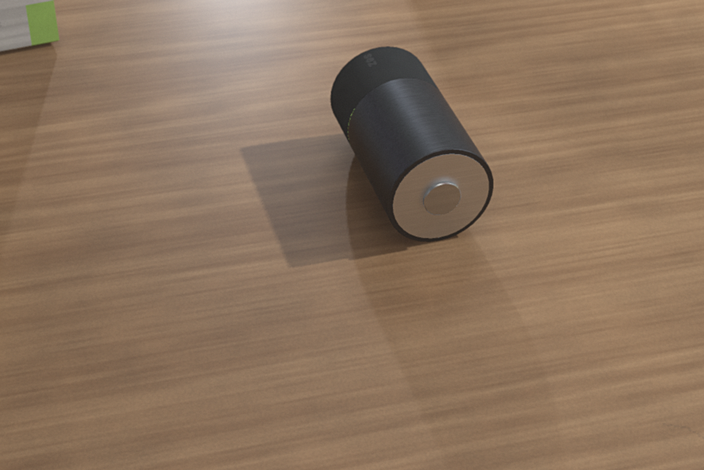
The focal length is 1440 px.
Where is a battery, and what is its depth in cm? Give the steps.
Pixel: (411, 145)
Edges: (363, 171), (455, 116)
Size in the image = √((455 - 363)² + (171 - 116)²) = 107 px
Physical size ≈ 3.2 cm
Distance = focal length · physical size / size in the image = 1440 · 3.2 / 107 = 43.1 cm
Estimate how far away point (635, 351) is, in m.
0.393
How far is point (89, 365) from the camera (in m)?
0.389
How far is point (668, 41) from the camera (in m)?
0.526
